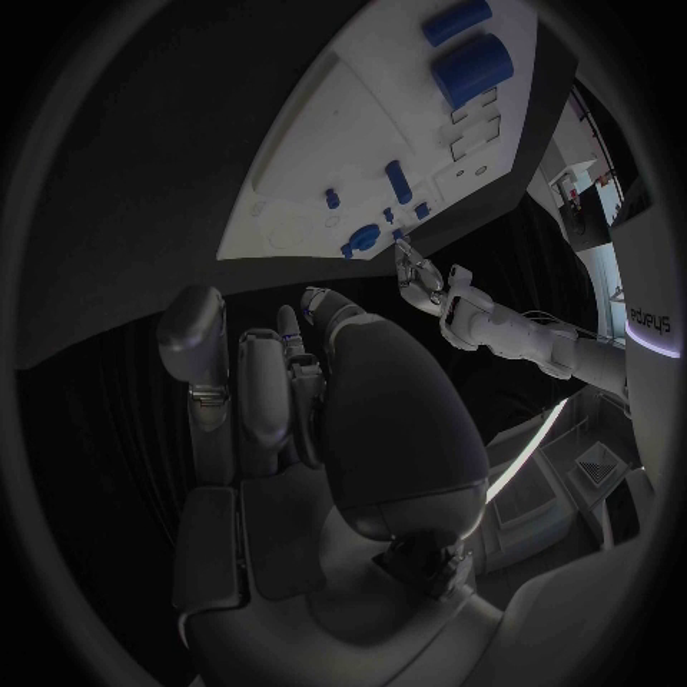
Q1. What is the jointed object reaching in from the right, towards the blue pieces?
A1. a robot arm with a hand

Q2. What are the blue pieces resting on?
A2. They are on a white board with shallow recesses and outlines.

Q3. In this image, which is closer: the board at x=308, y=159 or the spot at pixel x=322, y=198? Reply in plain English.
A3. The closer one is the board at x=308, y=159.

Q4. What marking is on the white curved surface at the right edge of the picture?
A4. dark lettering, seen upside down

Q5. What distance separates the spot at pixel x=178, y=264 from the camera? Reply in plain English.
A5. Roughly 6.9 inches from the viewpoint.

